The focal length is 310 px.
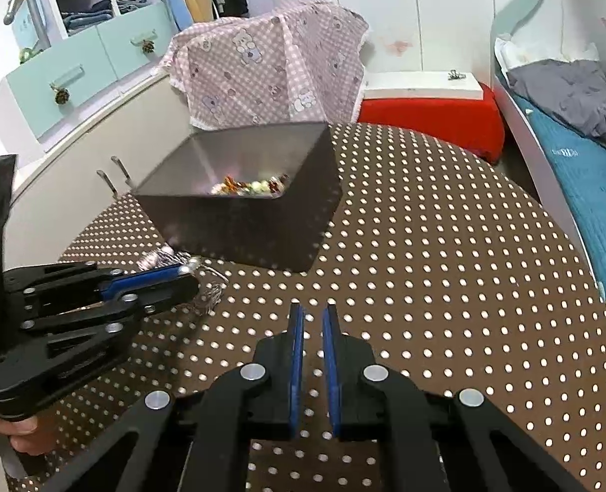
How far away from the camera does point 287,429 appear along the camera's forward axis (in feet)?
0.205

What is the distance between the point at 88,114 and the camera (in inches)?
29.25

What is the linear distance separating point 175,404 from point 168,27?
1355 mm

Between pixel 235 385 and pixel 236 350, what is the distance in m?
0.116

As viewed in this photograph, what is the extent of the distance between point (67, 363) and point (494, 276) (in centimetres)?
23.6

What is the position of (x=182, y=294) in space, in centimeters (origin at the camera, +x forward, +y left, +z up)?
(17.2, 7.1, -2.9)

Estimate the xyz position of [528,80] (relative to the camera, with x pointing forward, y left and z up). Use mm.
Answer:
(834, -880, 644)

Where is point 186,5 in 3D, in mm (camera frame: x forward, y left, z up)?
(901, 481, 966)

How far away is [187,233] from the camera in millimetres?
229

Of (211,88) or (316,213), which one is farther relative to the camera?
(211,88)

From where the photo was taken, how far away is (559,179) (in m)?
0.587

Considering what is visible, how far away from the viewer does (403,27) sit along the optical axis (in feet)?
3.870

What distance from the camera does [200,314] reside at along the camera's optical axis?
0.207 meters

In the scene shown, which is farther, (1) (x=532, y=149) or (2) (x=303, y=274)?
(1) (x=532, y=149)

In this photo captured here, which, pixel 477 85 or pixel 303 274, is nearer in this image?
pixel 303 274

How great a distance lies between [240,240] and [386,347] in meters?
0.118

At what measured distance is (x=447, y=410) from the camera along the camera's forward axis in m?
0.064

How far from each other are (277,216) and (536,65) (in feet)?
4.581

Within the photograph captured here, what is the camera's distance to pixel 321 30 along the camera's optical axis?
957 mm

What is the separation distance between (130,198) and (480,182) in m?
0.408

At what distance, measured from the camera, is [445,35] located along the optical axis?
1135 mm

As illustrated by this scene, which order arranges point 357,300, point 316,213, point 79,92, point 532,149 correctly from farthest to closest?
point 532,149
point 79,92
point 316,213
point 357,300

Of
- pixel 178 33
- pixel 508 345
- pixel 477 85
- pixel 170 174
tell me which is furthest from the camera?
pixel 477 85
